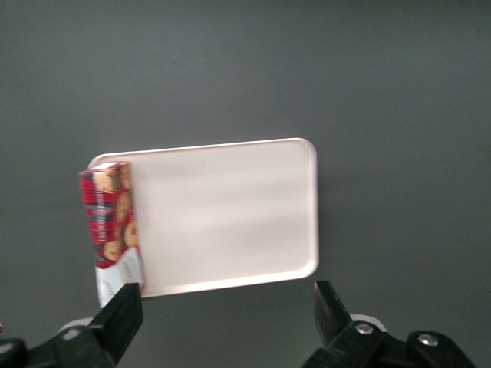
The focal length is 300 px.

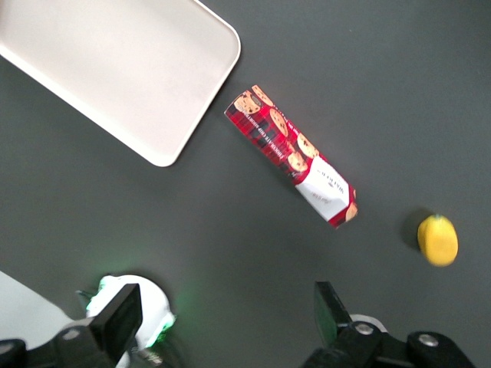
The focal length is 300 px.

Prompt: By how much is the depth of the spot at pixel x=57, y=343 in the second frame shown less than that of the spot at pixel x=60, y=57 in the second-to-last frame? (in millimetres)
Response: 337 millimetres

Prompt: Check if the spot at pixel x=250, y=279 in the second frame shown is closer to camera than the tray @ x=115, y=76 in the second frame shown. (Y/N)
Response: N

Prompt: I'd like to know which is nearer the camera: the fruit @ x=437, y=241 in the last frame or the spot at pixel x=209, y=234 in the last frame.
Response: The fruit @ x=437, y=241 in the last frame

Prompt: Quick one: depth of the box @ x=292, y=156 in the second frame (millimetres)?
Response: 417 millimetres

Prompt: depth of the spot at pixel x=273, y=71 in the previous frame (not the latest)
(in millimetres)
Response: 465 millimetres

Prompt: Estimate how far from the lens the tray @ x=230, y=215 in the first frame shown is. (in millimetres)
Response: 503 millimetres

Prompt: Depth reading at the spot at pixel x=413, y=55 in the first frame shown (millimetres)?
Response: 481 millimetres

